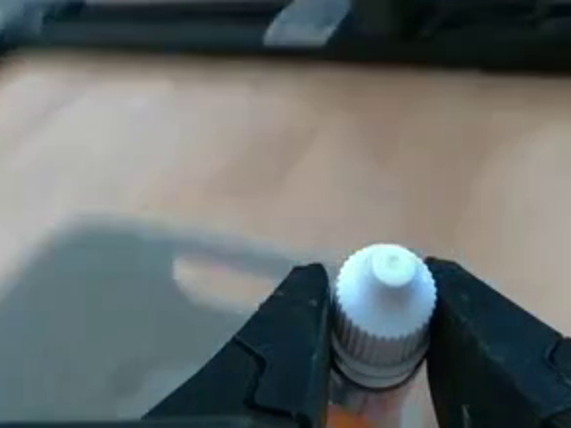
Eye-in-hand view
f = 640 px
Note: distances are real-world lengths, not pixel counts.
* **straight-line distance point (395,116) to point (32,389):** 23.4 centimeters
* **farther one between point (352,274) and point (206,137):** point (206,137)
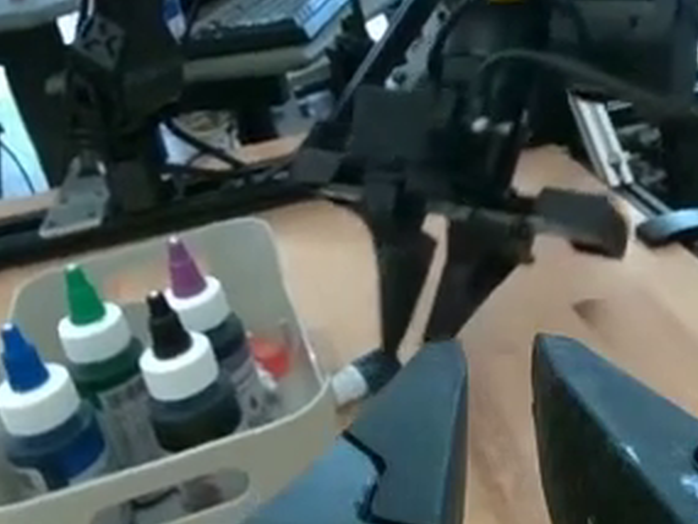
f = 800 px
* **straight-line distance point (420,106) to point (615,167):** 31.1 centimeters
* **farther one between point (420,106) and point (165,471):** point (420,106)
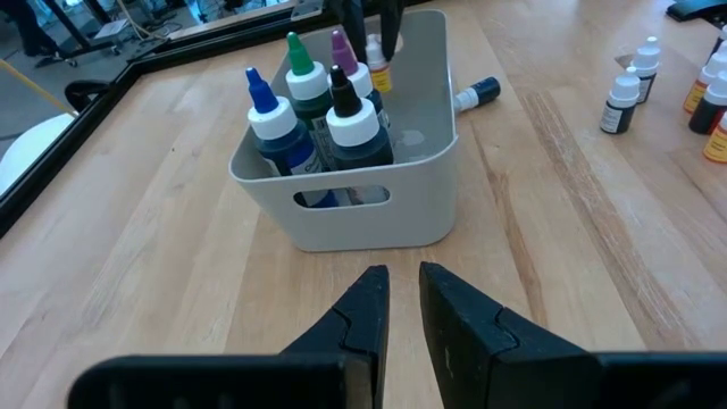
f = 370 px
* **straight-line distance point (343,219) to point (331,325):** 15.9 centimeters
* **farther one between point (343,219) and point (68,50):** point (68,50)
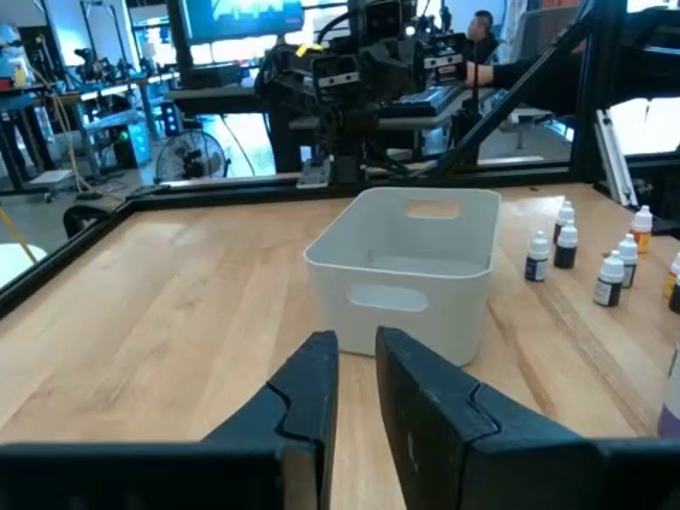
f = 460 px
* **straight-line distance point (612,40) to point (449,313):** 54.6 centimeters
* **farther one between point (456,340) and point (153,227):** point (153,227)
